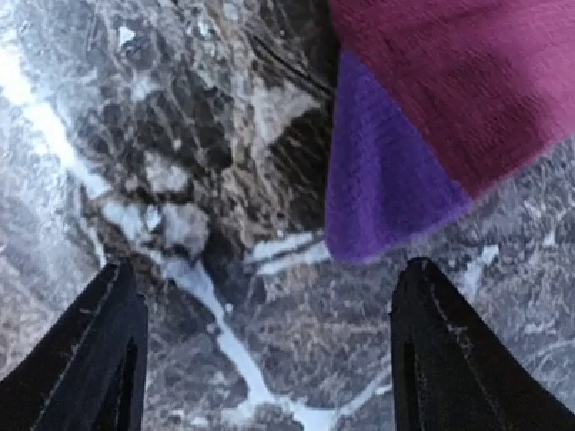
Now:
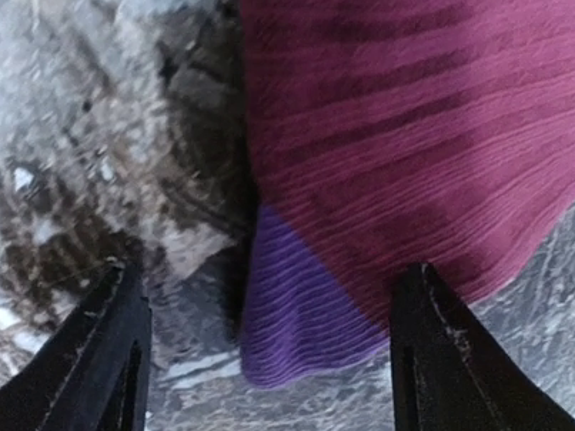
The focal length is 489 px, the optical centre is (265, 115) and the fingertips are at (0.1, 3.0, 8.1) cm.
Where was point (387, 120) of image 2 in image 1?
out of view
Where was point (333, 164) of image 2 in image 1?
[402, 11]
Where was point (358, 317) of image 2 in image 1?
[438, 169]
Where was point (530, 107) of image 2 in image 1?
out of view
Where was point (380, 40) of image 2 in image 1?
out of view
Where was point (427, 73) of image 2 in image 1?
out of view
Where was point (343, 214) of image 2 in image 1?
[416, 57]
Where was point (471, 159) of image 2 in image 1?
[528, 18]
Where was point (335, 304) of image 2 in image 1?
[415, 152]
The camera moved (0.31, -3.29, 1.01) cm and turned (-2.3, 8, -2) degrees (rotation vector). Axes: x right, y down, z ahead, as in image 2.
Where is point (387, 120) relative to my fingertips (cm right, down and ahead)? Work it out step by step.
In image 1: out of view, so can't triangulate
Depth: about 8.3 cm
Right of the camera = (x - centre x) * depth / focal length = (387 - 265) * 8.3 / 489 = 2.1 cm
Down from the camera = (y - centre y) * depth / focal length = (120 - 115) * 8.3 / 489 = 0.1 cm
Offset = (right, down, depth) - fingertips = (2.1, 0.1, 8.3) - (0.1, 3.0, 8.1) = (2.0, -2.9, 0.2) cm
Is that point where the fingertips would close? no
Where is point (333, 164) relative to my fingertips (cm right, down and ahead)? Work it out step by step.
In image 1: (402, 11)
Lens distortion: small
Without the rotation = (402, 11) rotated by (2.3, -8, 2) degrees = (335, -3)
Disparity in y = -3 - 164 = -167 px
Pixels from centre = -3 - 115 = -118 px
Depth = (focal length * move down - pixels from centre * move ahead) / disparity = (489 * (-3.29) - (-118) * 1.01) / (-167) = (-1608.81 - (-119.18)) / (-167) = -1489.63 / (-167) = 8.9 cm
Right of the camera = (x - centre x) * depth / focal length = (333 - 265) * 8.9 / 489 = 1.2 cm
Down from the camera = (y - centre y) * depth / focal length = (164 - 115) * 8.9 / 489 = 0.9 cm
Offset = (right, down, depth) - fingertips = (1.2, 0.9, 8.9) - (0.1, 3.0, 8.1) = (1.1, -2.1, 0.8) cm
Is that point where the fingertips would close? no
